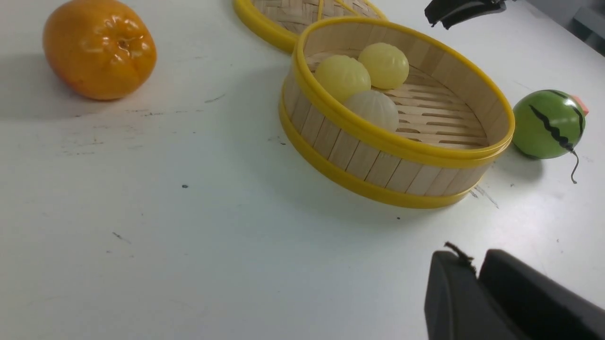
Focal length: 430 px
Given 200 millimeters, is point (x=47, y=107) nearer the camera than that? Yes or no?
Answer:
No.
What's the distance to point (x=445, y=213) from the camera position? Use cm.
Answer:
Close to 38.5 centimeters.
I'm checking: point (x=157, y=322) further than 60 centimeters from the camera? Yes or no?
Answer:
No.
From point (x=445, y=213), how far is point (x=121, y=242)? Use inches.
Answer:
Looks like 10.5 inches.
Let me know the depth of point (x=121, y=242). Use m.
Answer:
The depth is 0.276 meters.
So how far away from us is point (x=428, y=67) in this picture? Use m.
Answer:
Close to 0.496 meters.
